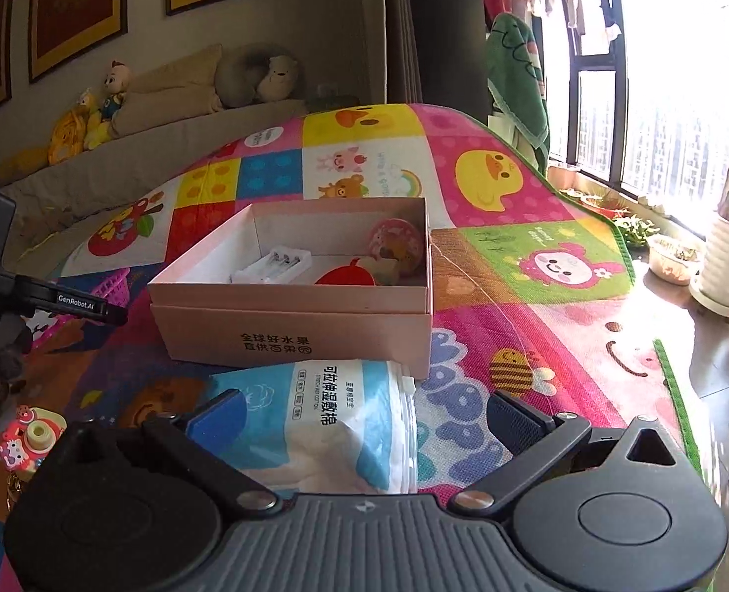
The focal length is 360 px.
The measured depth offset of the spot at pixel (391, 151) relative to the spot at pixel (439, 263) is 156 mm.
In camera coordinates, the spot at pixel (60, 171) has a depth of 1097 mm.
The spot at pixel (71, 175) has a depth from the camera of 1102 mm.
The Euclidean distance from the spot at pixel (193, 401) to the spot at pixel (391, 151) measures 453 mm.
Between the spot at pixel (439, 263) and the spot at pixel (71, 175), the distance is 1549 mm.
